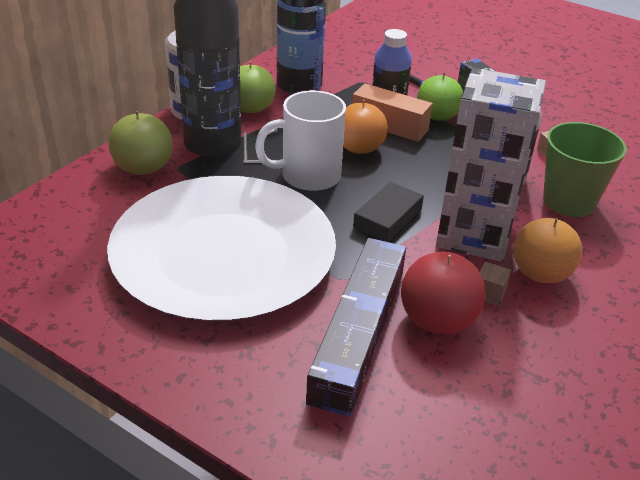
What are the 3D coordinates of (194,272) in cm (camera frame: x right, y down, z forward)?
(-13.4, 3.5, 85.3)

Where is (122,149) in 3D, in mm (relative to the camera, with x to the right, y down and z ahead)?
(-234, -107, 950)

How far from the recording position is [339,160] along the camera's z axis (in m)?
0.980

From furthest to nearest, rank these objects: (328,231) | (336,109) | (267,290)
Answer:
(336,109) → (328,231) → (267,290)

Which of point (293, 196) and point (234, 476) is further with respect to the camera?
point (293, 196)

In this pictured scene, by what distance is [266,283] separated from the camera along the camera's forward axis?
0.844m

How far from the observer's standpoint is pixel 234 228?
914mm

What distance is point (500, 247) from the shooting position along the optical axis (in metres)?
0.881

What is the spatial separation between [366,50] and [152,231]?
56.0 cm

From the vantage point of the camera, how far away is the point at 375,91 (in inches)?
43.27

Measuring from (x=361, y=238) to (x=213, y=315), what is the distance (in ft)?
0.709

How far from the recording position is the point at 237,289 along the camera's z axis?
835 millimetres

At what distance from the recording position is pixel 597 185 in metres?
0.928

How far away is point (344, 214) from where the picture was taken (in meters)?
0.949

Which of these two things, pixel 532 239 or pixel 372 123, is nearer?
pixel 532 239

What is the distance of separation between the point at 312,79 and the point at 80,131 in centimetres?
39.4

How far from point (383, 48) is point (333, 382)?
564 mm
